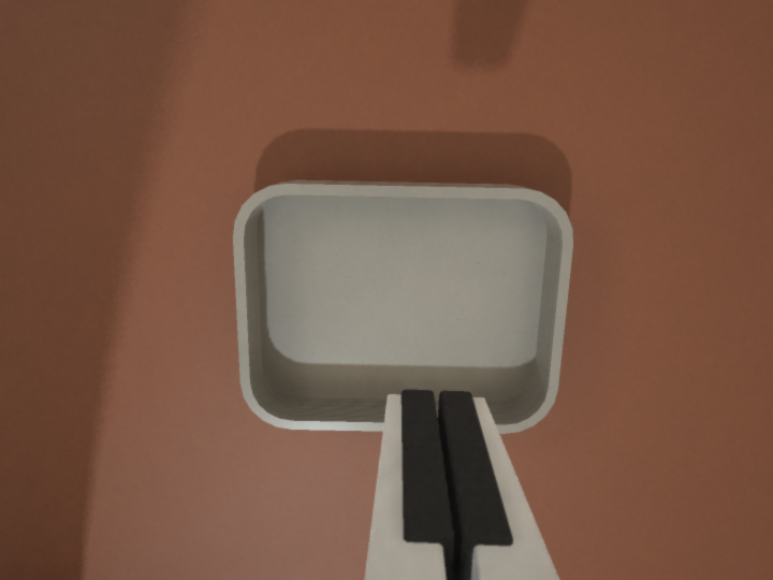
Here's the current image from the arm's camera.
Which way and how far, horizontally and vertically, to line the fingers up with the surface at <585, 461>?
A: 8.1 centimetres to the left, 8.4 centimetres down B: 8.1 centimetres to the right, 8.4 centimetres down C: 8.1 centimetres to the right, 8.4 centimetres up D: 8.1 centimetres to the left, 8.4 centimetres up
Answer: B
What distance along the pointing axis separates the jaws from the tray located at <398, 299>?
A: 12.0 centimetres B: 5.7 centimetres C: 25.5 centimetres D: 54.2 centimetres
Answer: A
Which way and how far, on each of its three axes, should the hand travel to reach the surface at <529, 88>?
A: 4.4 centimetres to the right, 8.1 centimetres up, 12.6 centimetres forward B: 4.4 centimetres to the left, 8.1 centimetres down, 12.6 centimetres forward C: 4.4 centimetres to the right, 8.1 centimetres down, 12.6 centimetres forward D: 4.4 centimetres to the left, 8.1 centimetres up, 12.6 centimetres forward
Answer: A
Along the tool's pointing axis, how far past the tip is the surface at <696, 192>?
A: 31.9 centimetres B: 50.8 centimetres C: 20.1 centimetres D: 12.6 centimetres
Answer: D
